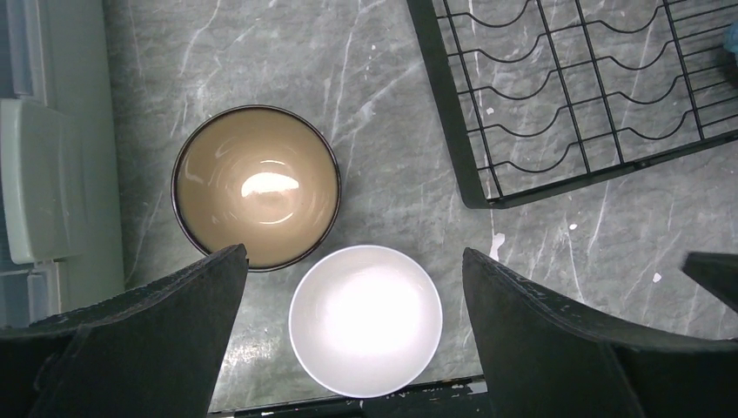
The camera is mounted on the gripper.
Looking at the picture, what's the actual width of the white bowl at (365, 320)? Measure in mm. Around 118 millimeters.
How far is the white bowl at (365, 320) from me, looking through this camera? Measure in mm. Around 342 millimeters.
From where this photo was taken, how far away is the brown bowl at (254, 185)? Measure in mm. Around 331 millimeters.
